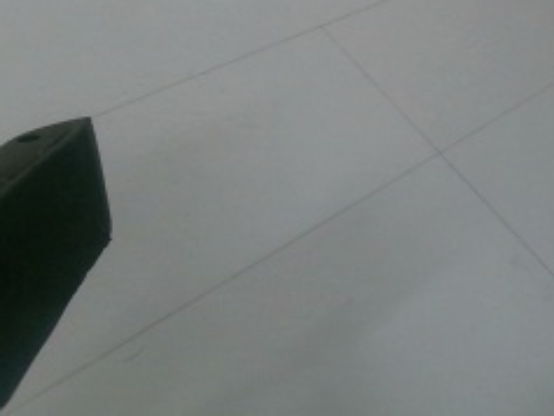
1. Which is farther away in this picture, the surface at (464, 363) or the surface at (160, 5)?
the surface at (160, 5)
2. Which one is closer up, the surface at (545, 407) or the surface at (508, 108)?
the surface at (545, 407)
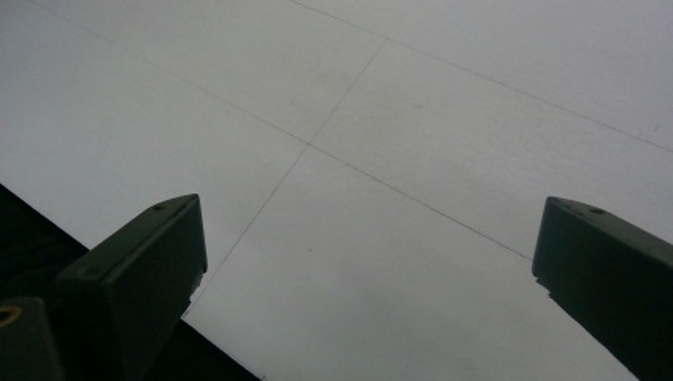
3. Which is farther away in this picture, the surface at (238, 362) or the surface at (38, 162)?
the surface at (38, 162)
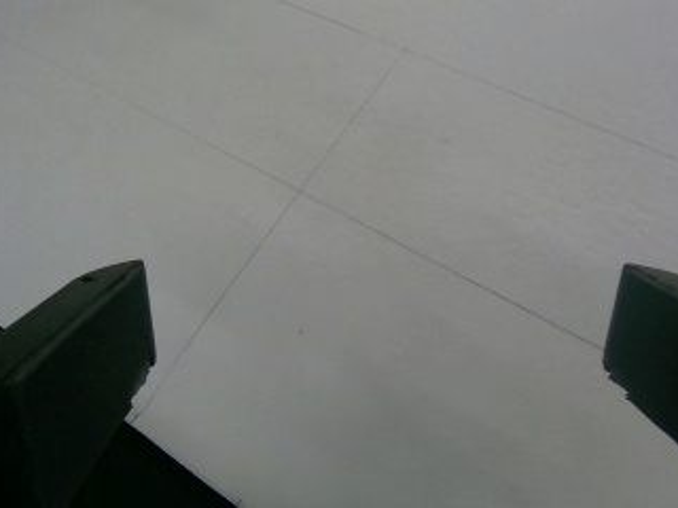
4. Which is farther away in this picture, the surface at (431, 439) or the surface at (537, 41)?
the surface at (537, 41)
